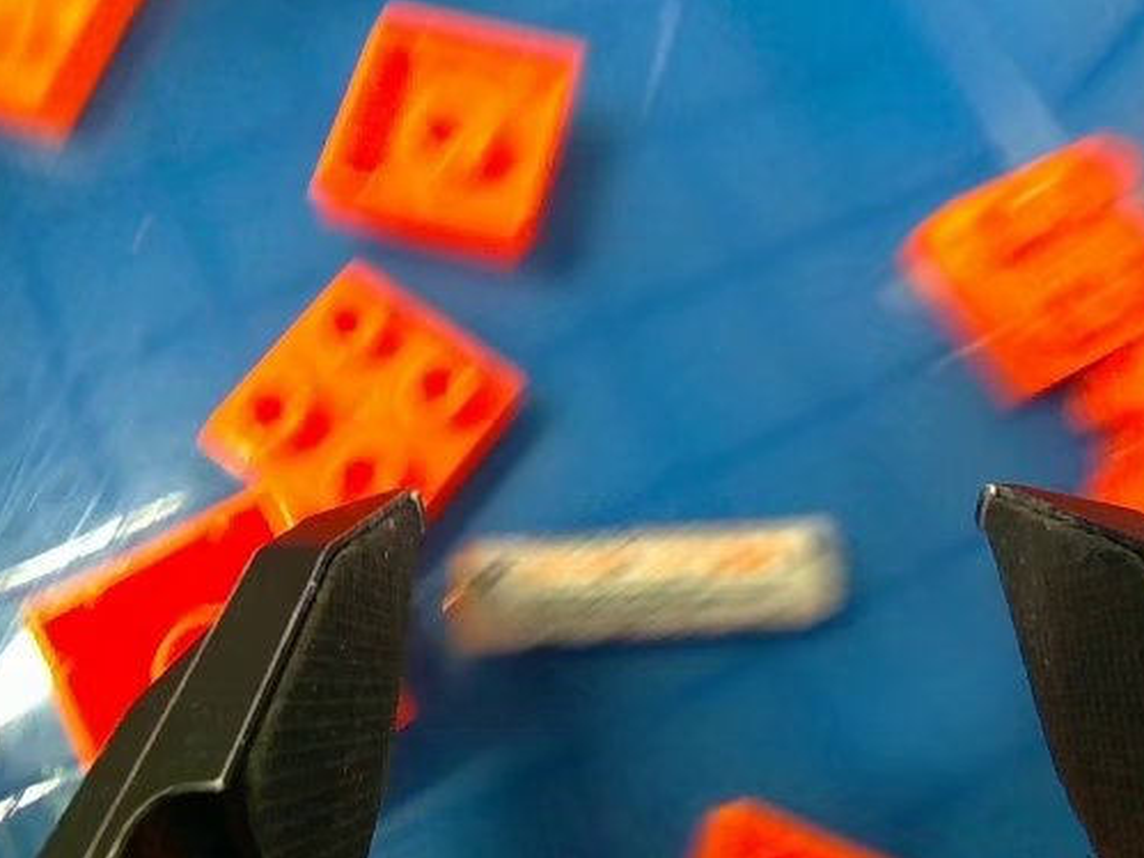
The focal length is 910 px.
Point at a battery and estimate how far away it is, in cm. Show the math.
Pixel: (743, 576)
Opposite edges: (447, 599), (845, 568)
Size in the image = √((845 - 447)² + (599 - 568)²) = 399 px
True size ≈ 5.6 cm
Distance from the camera = focal length · true size / size in the image = 910 · 5.6 / 399 = 12.8 cm
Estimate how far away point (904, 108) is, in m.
0.163
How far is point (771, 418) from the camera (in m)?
0.138
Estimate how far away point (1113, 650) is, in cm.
7.8
